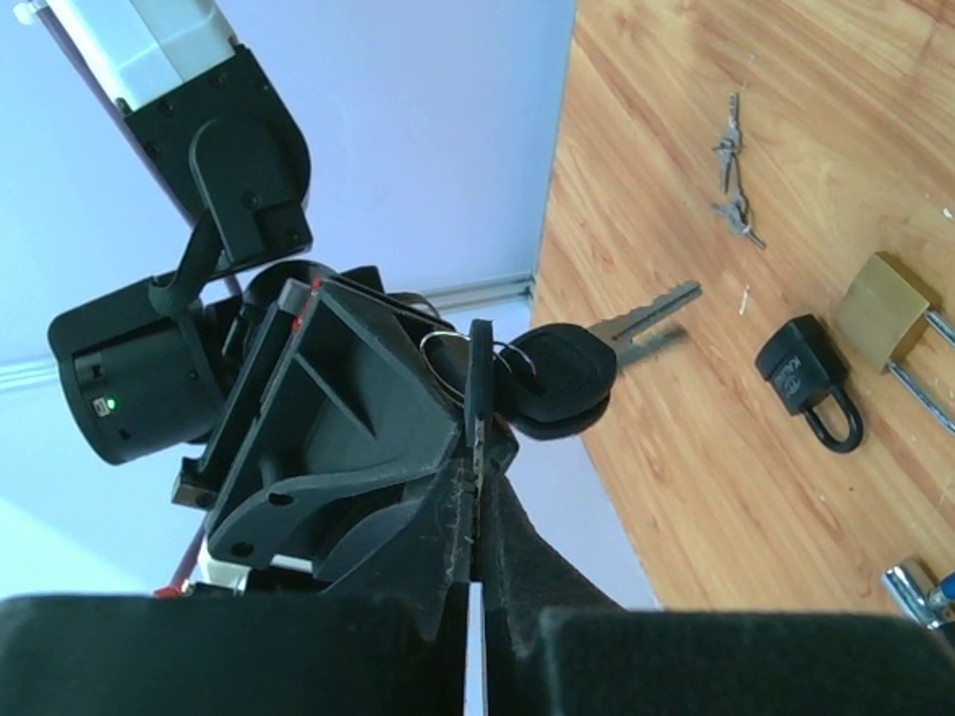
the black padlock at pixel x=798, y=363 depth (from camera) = 18.0 in.
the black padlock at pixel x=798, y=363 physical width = 1.9 in.
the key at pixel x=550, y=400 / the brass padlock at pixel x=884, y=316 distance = 12.1 in.
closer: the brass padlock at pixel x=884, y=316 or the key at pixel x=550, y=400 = The key.
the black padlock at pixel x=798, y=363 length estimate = 3.3 in.
